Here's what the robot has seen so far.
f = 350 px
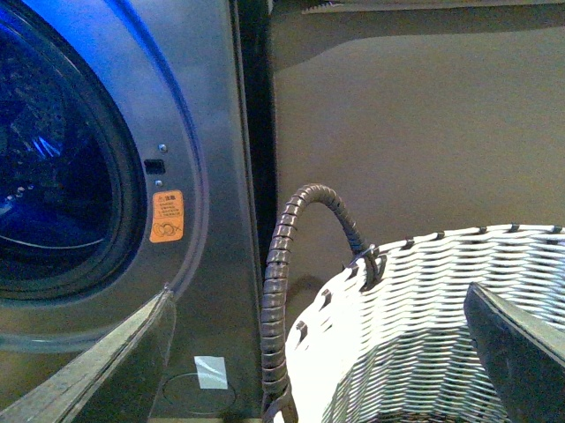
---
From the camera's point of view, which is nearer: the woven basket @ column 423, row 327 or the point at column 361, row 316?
the point at column 361, row 316
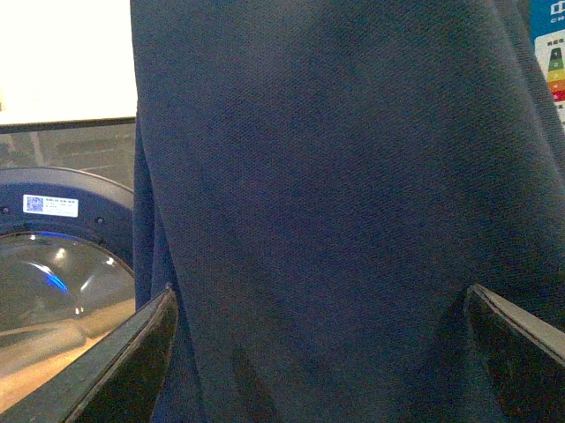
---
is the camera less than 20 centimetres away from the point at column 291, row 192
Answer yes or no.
yes
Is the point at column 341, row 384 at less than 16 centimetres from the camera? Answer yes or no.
yes
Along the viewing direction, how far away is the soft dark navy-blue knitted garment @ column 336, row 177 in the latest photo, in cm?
roughly 10.8 centimetres
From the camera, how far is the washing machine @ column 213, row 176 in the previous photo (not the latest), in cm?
roughly 33.9 centimetres
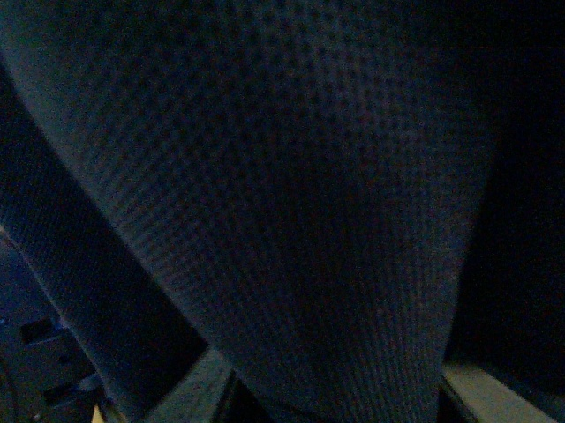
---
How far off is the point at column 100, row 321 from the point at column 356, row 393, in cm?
roughly 6.4 centimetres
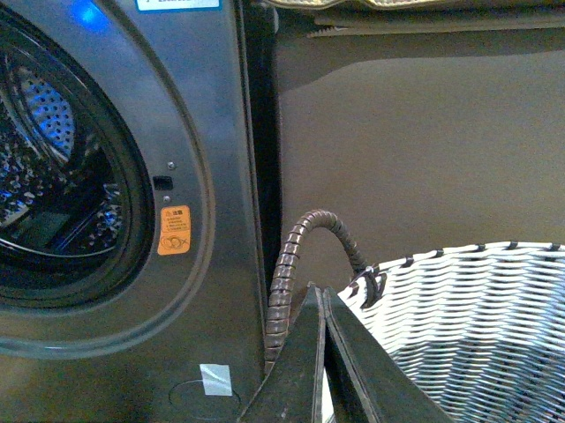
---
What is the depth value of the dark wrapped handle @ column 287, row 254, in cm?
roughly 19.0 centimetres
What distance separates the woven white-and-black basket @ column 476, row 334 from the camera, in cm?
roughly 37.2 centimetres
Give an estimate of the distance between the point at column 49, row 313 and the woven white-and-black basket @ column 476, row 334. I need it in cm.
roughly 52.0 centimetres
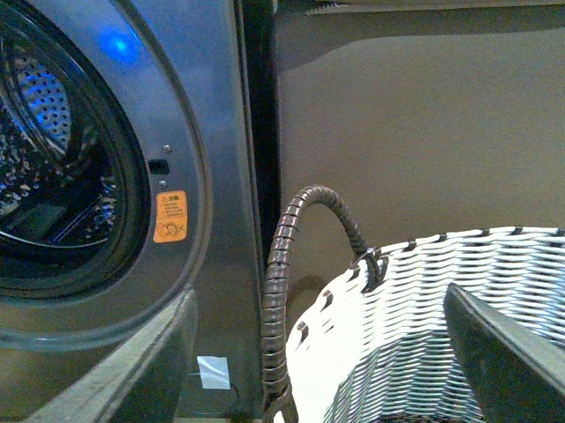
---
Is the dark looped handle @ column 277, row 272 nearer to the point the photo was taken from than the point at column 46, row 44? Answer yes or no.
yes
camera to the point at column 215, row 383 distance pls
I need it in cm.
roughly 49.8 centimetres
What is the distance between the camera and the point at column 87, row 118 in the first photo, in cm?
roughly 32.5 centimetres
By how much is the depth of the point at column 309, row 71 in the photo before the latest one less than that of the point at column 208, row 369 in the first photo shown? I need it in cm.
17.3 centimetres
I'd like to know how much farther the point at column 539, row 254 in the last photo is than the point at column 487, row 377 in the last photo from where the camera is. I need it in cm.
roughly 24.6 centimetres
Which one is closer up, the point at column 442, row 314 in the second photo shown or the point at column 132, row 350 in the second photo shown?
the point at column 132, row 350 in the second photo shown
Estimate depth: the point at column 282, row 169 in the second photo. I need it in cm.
roughly 11.4 centimetres
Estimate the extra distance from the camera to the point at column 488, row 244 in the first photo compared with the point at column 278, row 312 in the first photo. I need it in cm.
roughly 16.0 centimetres
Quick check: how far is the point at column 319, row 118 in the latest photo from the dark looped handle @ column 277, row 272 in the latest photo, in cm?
roughly 20.0 centimetres
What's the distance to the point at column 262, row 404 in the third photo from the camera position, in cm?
roughly 6.6 centimetres
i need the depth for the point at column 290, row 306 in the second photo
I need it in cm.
roughly 12.0 centimetres
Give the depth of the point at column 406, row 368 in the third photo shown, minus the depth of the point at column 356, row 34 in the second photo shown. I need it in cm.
-3.8 centimetres
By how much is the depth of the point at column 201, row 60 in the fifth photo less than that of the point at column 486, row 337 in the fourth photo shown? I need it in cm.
8.9 centimetres
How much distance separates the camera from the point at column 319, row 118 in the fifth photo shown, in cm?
roughly 32.7 centimetres
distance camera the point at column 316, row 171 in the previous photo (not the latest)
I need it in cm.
roughly 35.5 centimetres
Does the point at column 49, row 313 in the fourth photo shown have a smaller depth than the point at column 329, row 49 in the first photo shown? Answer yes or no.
no
